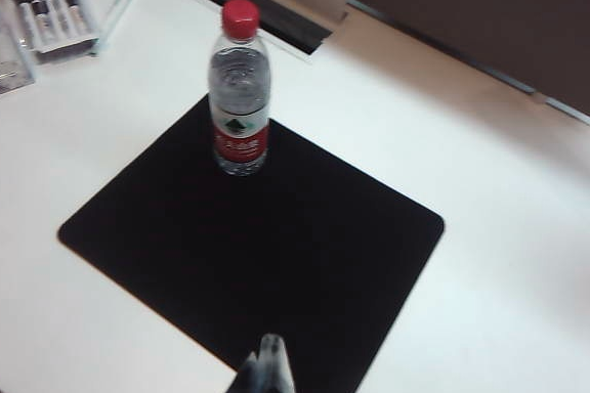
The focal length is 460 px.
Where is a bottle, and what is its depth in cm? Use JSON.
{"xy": [240, 74], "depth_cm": 43.4}
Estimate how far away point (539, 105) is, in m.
0.695
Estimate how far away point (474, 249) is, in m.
0.562
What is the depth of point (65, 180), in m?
0.555
